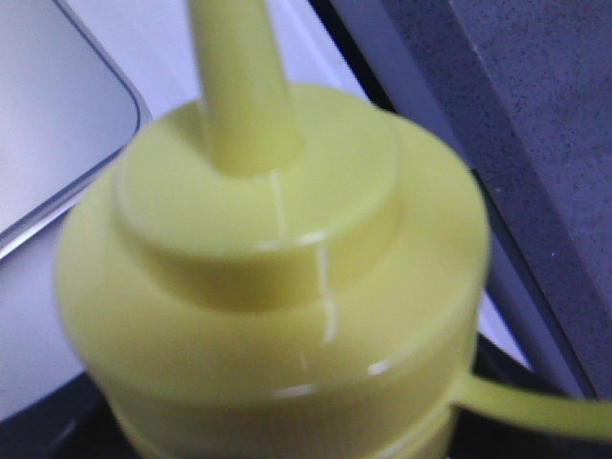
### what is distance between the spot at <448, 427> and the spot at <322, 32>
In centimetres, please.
31.0 cm

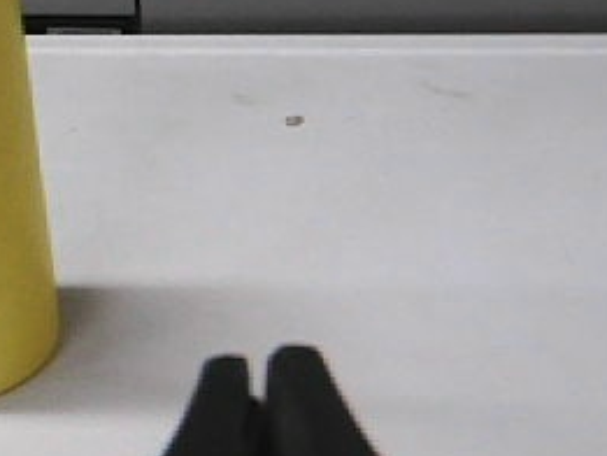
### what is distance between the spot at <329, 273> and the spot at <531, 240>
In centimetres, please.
8.0 cm

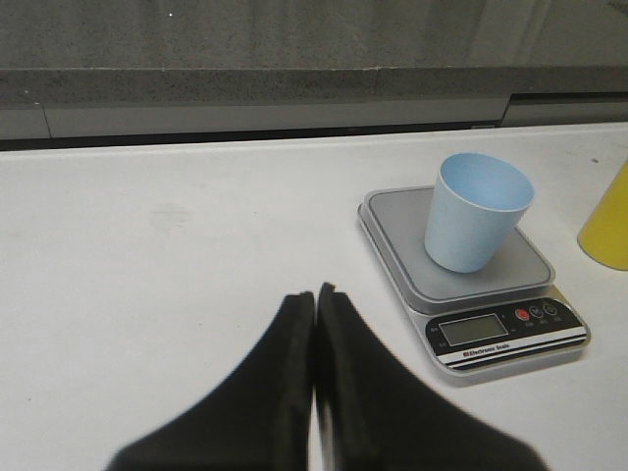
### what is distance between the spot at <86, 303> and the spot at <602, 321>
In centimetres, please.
45.1 cm

